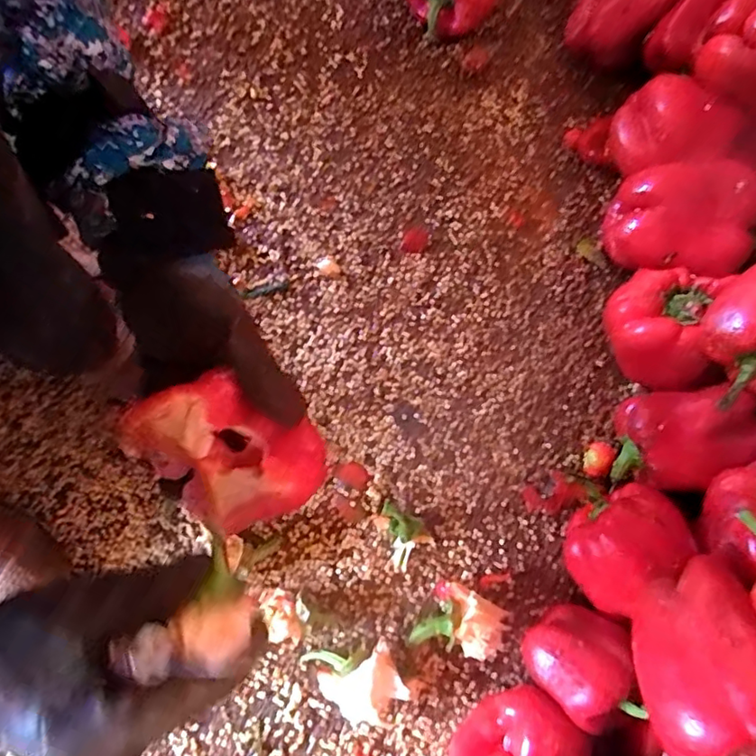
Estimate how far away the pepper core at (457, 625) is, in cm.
42.8
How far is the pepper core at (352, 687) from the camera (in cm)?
42.1
